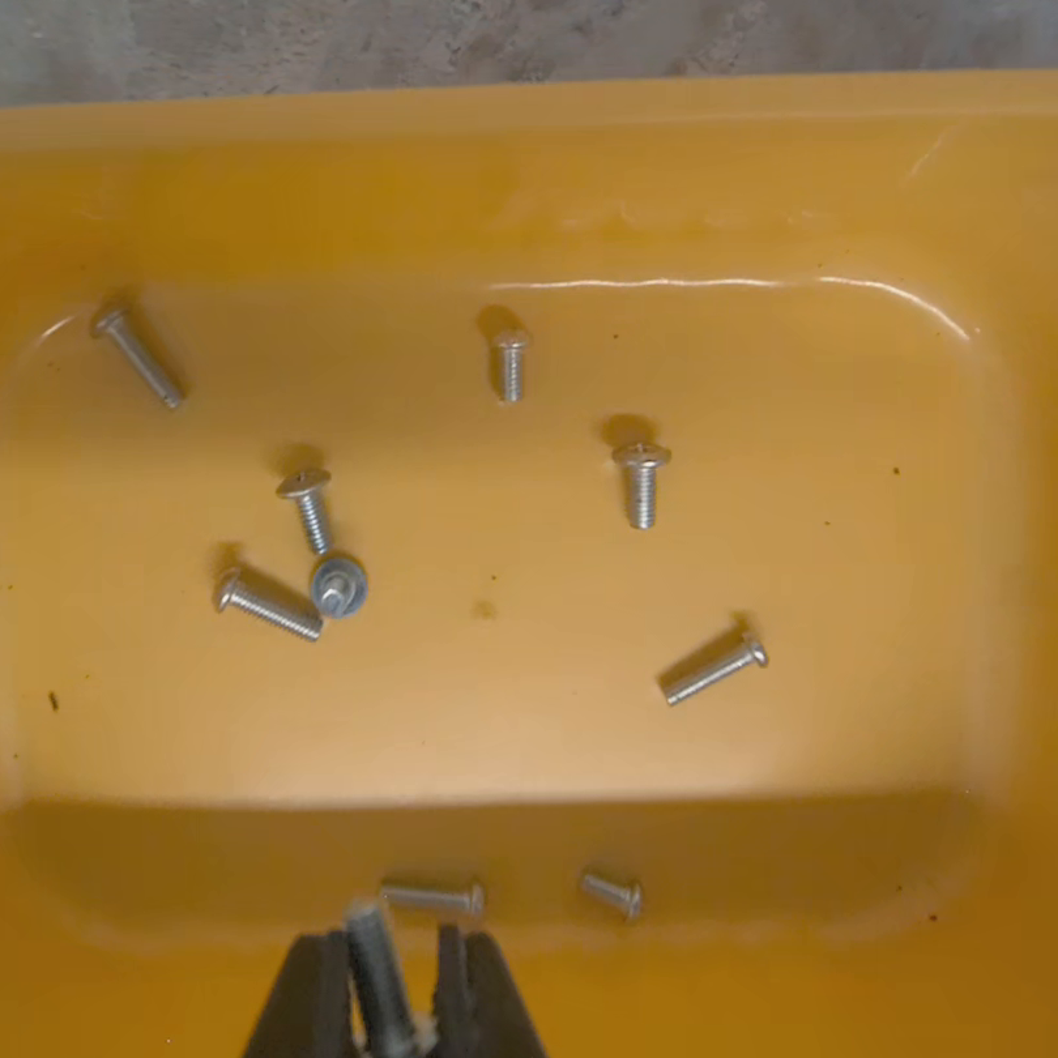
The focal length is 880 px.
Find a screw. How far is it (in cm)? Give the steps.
Pixel: (240, 594)
Opposite edges: (219, 586), (322, 620)
Span in pixels = sqrt((322 - 219)^2 + (620 - 586)^2) = 108 px
Physical span ≈ 2.2 cm
Depth = focal length * physical span / span in pixels = 880 * 2.2 / 108 = 17.9 cm
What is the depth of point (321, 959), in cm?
8.7
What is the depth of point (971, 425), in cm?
17.8
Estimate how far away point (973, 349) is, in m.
0.176
